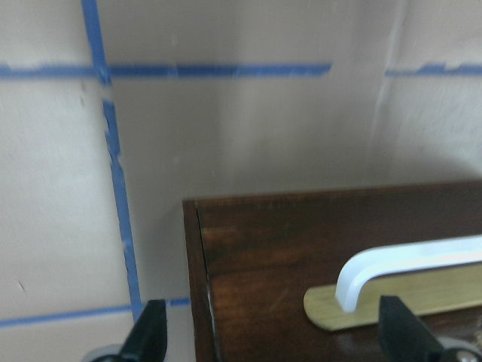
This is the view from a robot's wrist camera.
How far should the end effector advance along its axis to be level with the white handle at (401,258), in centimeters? That'd be 5.6 centimeters.
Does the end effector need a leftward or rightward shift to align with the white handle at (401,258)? Right for the white handle at (401,258).
